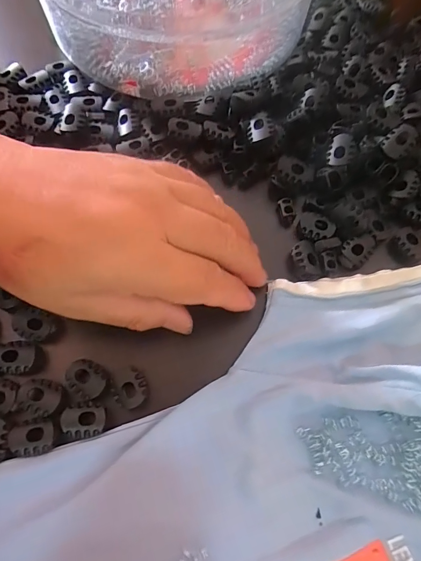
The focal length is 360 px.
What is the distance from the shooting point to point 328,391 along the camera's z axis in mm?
187

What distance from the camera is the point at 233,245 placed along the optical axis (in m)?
0.17

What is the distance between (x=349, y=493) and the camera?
0.18 metres

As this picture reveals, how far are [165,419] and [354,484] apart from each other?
9.7 cm

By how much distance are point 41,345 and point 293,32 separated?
0.27 metres

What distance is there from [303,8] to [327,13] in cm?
2.1

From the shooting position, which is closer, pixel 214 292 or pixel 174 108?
pixel 214 292

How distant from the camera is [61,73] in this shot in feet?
0.83

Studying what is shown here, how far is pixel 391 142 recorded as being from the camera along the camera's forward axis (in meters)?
0.22

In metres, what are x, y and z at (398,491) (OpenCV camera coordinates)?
(0.091, 0.102, 0.176)

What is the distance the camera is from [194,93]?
0.24m

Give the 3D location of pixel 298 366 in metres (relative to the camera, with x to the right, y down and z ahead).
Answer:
(0.047, 0.046, 0.197)

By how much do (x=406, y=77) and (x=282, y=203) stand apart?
13.0 centimetres

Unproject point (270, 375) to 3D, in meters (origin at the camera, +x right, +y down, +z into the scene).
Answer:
(0.032, 0.050, 0.191)

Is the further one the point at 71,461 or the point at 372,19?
the point at 372,19

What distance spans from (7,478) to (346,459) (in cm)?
16.3

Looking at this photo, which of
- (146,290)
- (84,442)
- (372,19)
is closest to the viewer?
(146,290)

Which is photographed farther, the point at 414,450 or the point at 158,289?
the point at 414,450

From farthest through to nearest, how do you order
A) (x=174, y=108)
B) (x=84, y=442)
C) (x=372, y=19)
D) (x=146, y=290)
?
1. (x=372, y=19)
2. (x=174, y=108)
3. (x=84, y=442)
4. (x=146, y=290)

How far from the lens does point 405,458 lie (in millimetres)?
181

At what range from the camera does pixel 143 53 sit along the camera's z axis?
23.1 cm

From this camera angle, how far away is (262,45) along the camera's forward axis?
255mm

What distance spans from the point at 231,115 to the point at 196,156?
3.5 centimetres
